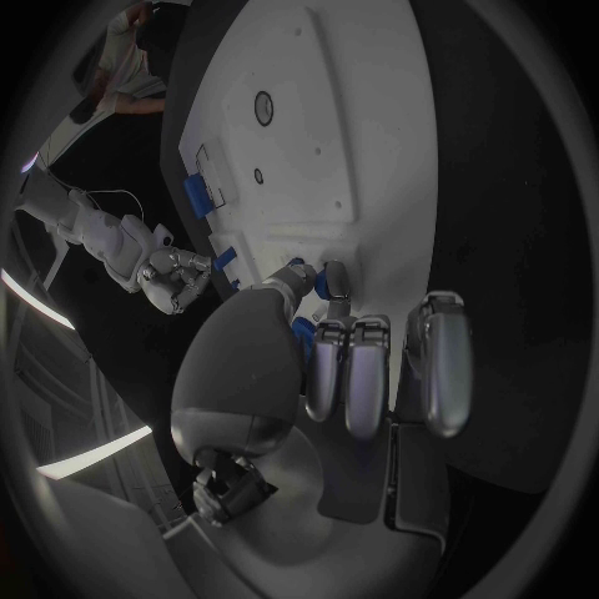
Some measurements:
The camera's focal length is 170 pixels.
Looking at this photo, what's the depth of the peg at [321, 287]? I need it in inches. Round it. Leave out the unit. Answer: 5
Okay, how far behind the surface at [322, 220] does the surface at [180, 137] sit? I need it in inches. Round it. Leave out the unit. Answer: 4
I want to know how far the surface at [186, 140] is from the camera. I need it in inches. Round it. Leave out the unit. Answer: 8
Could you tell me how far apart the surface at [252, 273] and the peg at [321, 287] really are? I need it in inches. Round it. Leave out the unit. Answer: 6
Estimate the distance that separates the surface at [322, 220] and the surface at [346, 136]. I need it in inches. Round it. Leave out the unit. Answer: 2
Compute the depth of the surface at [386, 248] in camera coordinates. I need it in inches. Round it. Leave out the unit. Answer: 4
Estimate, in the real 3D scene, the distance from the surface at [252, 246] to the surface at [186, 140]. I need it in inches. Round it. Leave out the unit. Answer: 8
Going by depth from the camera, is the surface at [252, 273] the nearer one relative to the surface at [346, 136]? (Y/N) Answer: N.
